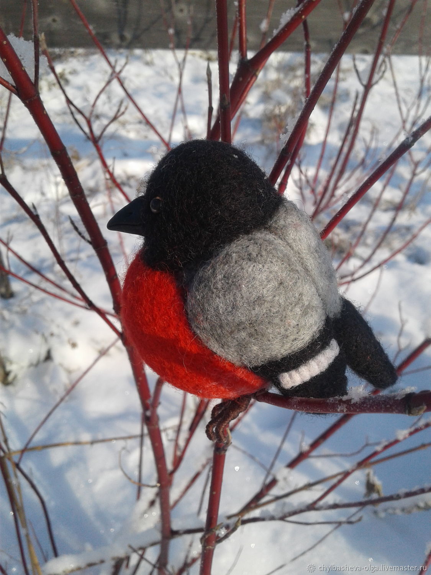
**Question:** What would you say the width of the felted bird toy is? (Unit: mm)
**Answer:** 81 millimetres

